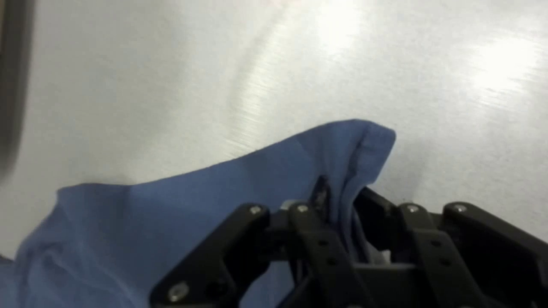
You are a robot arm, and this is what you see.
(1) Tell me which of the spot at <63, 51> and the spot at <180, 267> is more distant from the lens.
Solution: The spot at <63, 51>.
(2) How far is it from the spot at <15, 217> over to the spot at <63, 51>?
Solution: Straight line: 0.164 metres.
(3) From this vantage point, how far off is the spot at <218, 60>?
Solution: It's 0.251 metres away.
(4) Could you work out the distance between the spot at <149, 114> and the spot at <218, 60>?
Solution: Estimated: 0.075 metres.
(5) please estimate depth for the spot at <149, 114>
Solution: It's about 0.265 metres away.
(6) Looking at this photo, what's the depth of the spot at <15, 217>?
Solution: Looks like 0.299 metres.
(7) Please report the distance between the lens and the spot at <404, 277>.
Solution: I'd estimate 0.090 metres.
